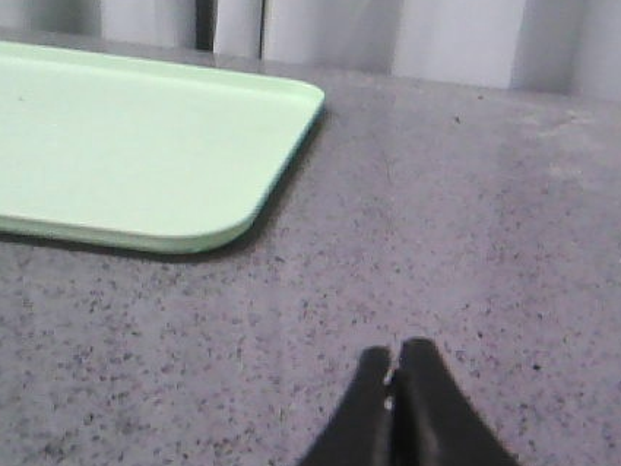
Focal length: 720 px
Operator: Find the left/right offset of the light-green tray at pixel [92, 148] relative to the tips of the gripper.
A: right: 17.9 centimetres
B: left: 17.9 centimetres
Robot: B: left: 17.9 centimetres
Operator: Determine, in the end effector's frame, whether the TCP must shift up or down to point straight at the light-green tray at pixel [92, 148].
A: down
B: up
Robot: A: down
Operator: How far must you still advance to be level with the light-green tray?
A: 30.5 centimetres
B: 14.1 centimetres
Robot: A: 30.5 centimetres
